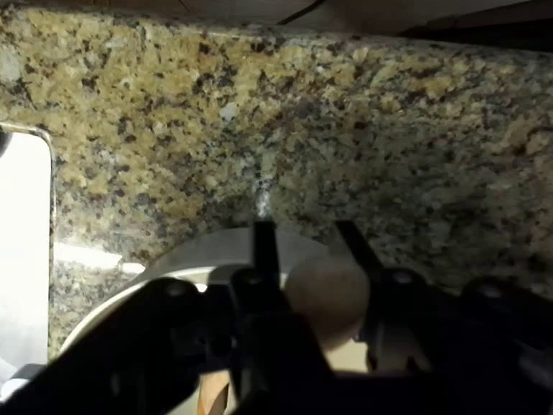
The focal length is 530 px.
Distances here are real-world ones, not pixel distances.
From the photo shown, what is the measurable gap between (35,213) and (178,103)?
28.7 centimetres

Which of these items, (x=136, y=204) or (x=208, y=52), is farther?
(x=136, y=204)

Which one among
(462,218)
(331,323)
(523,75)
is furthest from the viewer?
(462,218)

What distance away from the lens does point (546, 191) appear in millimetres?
359

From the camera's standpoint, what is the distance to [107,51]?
349mm

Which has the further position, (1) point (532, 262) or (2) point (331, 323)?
(1) point (532, 262)

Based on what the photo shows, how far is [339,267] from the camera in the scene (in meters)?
0.152

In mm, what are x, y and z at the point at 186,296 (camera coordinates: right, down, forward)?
(-20, 20, 116)

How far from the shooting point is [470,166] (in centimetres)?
35.7

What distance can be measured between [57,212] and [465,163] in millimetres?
291

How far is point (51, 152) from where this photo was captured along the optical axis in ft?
1.223

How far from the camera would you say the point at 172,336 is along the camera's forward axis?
0.343 ft

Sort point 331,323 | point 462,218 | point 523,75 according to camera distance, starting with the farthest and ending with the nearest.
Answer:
point 462,218
point 523,75
point 331,323

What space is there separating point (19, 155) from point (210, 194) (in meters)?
0.284

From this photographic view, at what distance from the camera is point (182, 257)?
12.24 inches

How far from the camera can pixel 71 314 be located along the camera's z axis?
0.411 m

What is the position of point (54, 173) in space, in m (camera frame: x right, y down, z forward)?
(-0.167, -0.026, 0.378)

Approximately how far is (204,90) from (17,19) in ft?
0.461

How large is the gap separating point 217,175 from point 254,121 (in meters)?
0.046

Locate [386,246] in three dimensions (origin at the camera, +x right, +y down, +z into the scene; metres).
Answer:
(0.075, 0.027, 0.377)

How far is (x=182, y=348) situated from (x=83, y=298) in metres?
0.325

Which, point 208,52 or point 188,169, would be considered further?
point 188,169

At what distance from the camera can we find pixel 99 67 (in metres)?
0.353
